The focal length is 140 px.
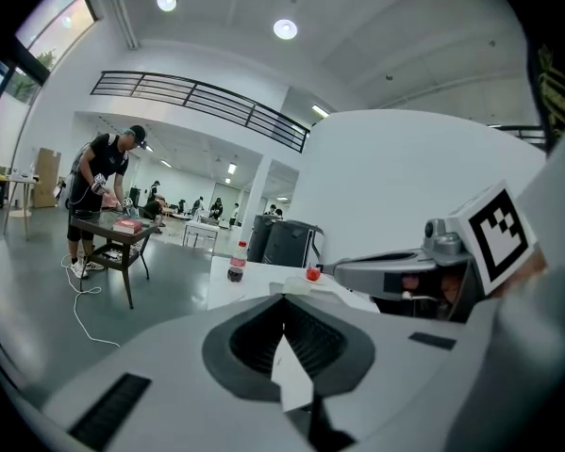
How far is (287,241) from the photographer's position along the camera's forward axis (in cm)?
168.6

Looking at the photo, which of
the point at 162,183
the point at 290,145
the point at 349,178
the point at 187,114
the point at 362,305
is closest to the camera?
the point at 362,305

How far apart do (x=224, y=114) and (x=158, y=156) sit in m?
4.210

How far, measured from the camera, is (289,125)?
319.8cm

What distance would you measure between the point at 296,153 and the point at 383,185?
2.341m

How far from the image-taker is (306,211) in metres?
2.695

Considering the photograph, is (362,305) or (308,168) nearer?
(362,305)

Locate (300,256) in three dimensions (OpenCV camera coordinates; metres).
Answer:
(0.221, 0.379, 1.726)

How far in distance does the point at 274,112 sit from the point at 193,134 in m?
1.967

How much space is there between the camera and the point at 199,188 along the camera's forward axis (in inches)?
196.13

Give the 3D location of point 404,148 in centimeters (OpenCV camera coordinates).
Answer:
(140.7, -89.4, 122.8)

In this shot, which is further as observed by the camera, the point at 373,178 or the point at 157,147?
the point at 157,147

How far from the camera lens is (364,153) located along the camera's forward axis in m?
1.738

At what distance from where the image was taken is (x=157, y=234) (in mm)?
3227

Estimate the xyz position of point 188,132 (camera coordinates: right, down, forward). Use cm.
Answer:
(-206.6, -206.2, 243.8)

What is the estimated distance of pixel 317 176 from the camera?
263.4cm

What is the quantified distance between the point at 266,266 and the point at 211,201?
5.184 meters

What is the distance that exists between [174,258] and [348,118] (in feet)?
12.989

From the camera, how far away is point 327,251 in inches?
77.65

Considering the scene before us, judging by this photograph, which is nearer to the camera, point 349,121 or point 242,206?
point 349,121

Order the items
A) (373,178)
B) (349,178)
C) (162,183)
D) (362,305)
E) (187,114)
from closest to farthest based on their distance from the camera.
(362,305), (373,178), (349,178), (187,114), (162,183)

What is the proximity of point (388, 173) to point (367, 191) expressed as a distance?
1.087ft

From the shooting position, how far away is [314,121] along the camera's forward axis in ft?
14.711
